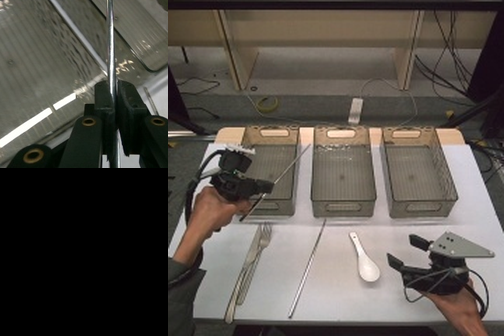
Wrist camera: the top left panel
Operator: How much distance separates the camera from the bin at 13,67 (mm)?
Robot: 253 millimetres
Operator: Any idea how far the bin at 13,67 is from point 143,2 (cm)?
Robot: 27.2 centimetres
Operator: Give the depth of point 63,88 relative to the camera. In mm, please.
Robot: 248 millimetres
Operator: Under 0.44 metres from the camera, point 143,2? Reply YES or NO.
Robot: YES
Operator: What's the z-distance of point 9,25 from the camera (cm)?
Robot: 27.9 centimetres
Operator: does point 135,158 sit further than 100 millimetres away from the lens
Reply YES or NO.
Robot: YES
